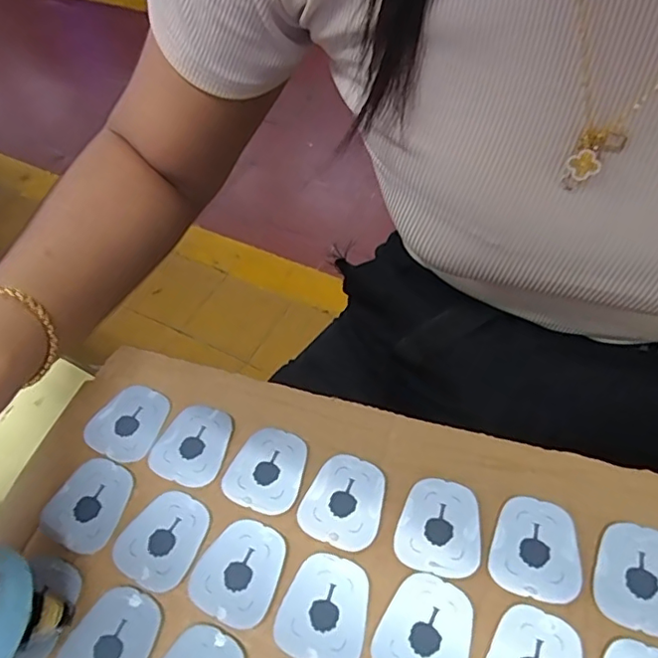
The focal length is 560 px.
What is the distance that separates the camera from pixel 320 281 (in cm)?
136.9

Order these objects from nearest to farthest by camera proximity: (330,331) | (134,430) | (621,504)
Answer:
(621,504), (134,430), (330,331)

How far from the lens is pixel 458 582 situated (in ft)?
0.713

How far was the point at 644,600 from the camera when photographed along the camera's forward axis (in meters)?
0.210

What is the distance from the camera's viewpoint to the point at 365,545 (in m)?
0.230

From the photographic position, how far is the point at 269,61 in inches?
10.74

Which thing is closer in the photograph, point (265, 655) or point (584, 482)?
point (265, 655)

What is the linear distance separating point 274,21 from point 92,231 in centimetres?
14.3

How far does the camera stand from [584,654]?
0.657 ft

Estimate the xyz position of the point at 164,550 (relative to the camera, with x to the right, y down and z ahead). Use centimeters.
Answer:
(-6.9, 9.3, 23.4)

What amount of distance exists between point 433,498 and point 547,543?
4.7 centimetres

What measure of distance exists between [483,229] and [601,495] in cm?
12.8

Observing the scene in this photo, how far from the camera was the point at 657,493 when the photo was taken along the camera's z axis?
238 mm

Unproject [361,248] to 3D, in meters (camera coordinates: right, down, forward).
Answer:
(0.082, -0.204, 1.414)

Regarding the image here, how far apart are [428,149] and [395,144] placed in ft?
0.050

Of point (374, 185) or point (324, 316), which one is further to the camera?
point (374, 185)

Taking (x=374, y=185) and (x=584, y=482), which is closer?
(x=584, y=482)

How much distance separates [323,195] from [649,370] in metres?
1.250

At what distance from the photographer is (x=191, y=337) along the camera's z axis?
125.1cm

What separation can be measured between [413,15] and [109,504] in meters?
0.238

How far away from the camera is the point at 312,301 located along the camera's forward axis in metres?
1.338

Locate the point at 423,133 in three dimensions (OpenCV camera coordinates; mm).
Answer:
(41, -85, 241)

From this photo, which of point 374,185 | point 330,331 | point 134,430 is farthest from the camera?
point 374,185
